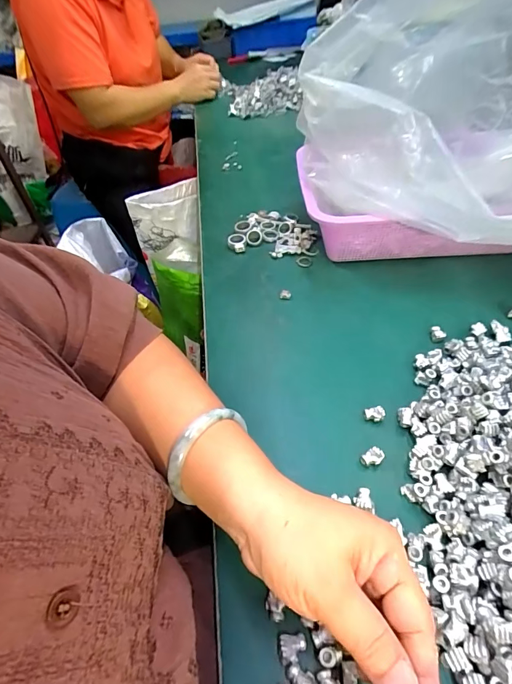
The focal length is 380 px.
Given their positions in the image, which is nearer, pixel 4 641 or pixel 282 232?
pixel 4 641

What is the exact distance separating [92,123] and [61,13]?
20.9cm

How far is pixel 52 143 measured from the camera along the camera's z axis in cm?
161.0

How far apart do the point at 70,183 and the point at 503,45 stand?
1.14 metres

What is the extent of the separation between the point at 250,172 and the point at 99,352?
1.742 feet

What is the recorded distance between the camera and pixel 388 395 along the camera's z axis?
35.2cm

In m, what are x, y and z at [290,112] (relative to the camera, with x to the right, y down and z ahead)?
(0.079, -0.518, 0.852)

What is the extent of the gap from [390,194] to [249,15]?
4.384 feet

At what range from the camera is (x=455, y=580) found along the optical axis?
0.799ft

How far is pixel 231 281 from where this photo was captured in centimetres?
48.6

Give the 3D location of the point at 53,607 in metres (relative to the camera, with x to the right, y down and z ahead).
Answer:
(-0.081, 0.105, 0.150)

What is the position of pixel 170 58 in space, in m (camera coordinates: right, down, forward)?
(-0.222, -0.739, 0.982)

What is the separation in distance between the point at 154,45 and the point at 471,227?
94.2cm

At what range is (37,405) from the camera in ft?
0.59

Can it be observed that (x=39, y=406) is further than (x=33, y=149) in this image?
No

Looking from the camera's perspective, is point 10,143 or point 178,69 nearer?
point 178,69

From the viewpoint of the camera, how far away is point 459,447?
299 mm

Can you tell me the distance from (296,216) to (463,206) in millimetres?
267

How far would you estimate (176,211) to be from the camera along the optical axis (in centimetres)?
78.7

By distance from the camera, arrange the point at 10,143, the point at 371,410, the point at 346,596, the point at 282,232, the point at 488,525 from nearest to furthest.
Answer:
the point at 346,596 → the point at 488,525 → the point at 371,410 → the point at 282,232 → the point at 10,143

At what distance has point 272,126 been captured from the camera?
83.5 centimetres

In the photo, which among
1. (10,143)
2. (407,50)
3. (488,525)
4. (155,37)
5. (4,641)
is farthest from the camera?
(10,143)

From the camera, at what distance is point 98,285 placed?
27.7 centimetres
